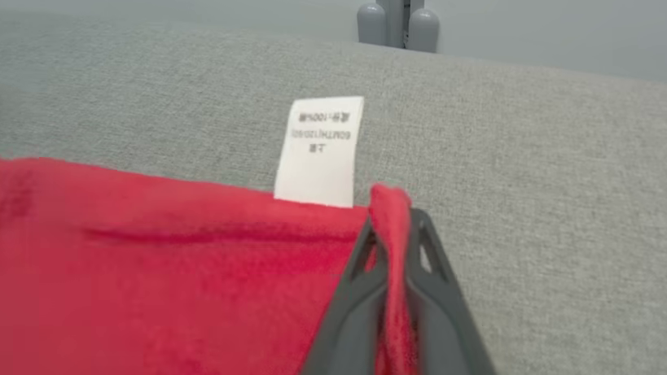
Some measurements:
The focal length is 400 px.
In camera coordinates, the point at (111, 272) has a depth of 0.152 m.
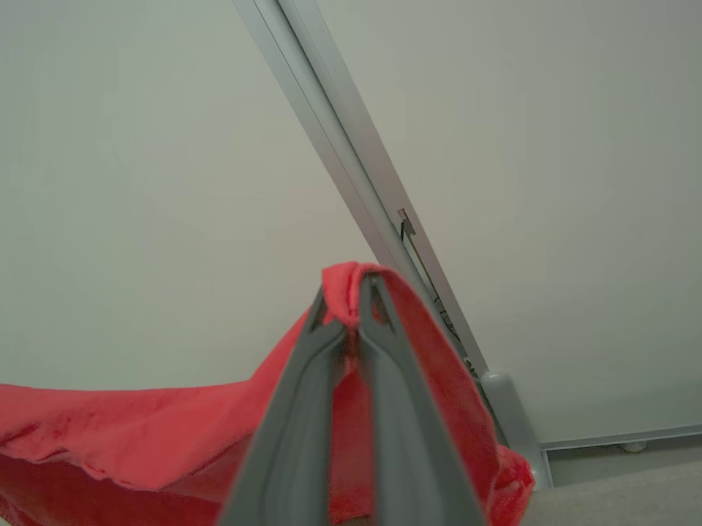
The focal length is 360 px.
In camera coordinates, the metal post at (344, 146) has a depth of 0.379 m.
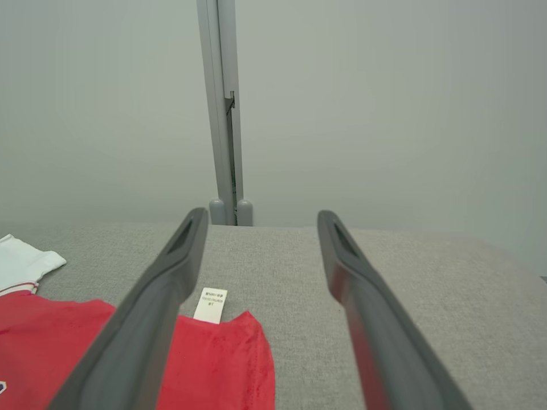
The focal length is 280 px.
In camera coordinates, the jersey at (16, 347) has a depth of 0.220 m.
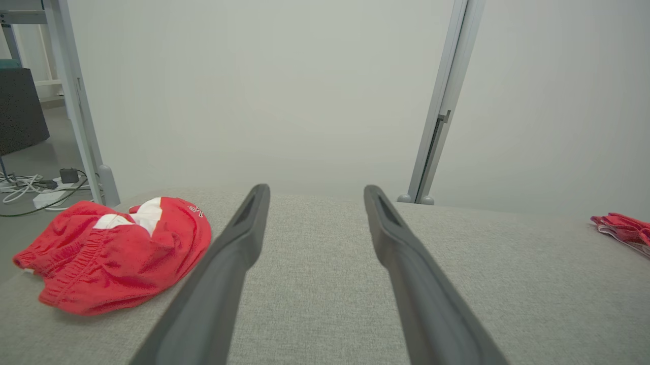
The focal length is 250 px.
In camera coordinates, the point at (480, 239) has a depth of 0.362 m.
